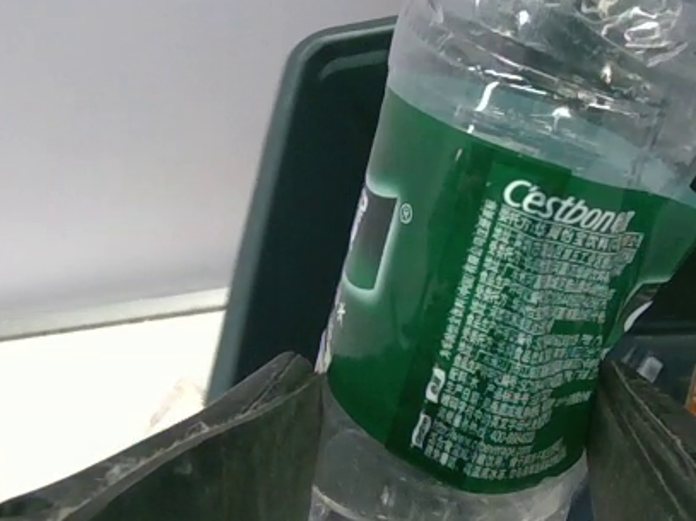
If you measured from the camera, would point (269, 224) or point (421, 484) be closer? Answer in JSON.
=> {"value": "point (421, 484)"}
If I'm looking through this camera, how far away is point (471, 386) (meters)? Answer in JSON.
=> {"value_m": 0.117}
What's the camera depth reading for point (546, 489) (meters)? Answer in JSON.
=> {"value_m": 0.126}
